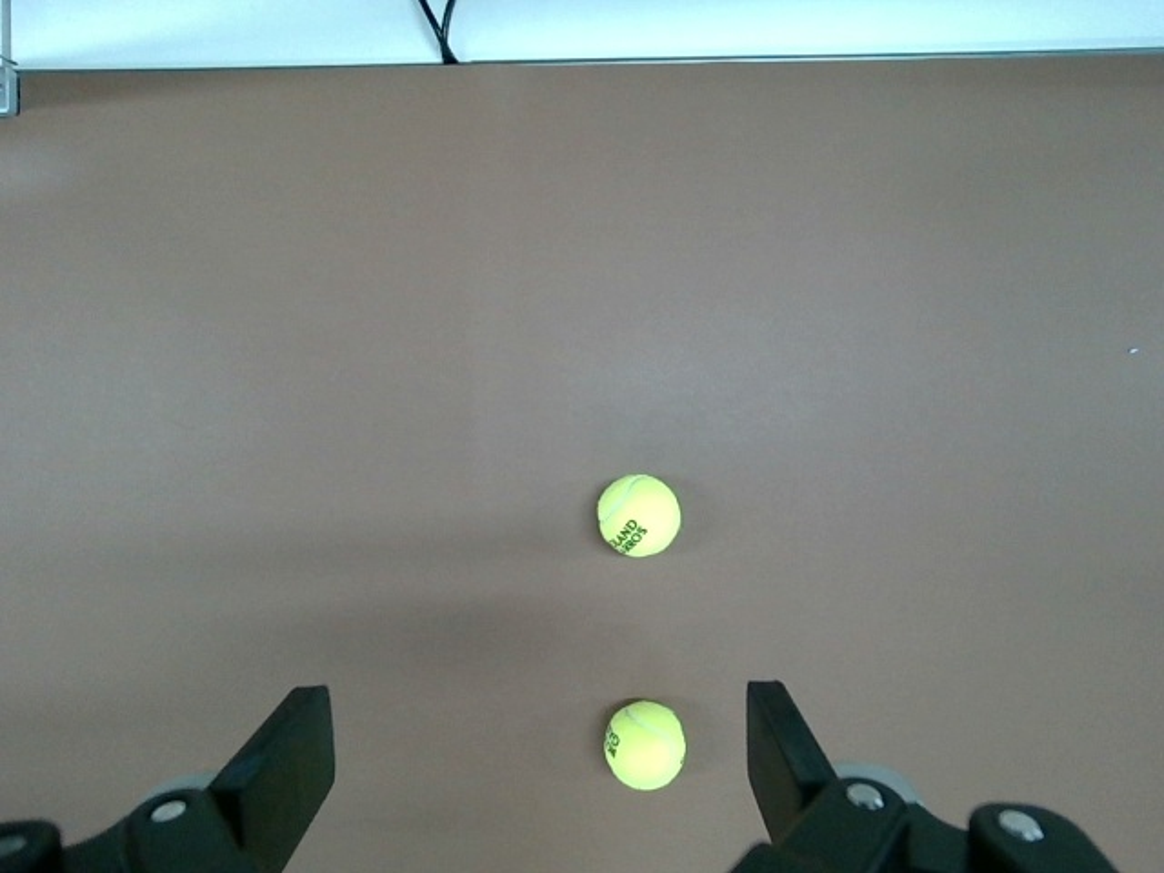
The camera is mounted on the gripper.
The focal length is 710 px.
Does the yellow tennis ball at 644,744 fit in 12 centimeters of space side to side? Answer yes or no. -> Yes
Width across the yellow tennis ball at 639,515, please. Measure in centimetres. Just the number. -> 6.6
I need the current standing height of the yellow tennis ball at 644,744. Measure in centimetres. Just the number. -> 5.9
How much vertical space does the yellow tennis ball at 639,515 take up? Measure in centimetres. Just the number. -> 5.4
